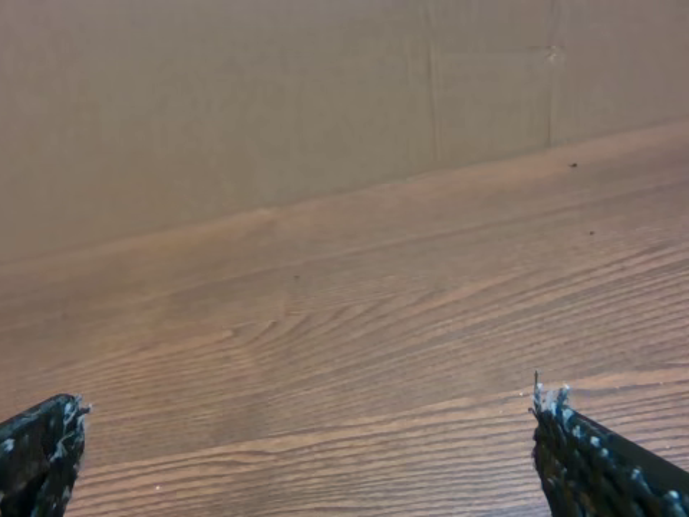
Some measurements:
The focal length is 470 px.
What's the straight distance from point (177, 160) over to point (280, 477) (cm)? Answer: approx. 44.3cm
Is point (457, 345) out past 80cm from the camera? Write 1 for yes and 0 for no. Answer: 0
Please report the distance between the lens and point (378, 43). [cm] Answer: approx. 54.8cm
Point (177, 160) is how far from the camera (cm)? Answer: approx. 58.8cm
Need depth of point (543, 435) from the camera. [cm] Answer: approx. 9.5cm
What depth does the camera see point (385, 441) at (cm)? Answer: approx. 28.4cm
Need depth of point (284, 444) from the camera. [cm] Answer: approx. 29.3cm
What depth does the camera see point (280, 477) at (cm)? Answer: approx. 27.4cm
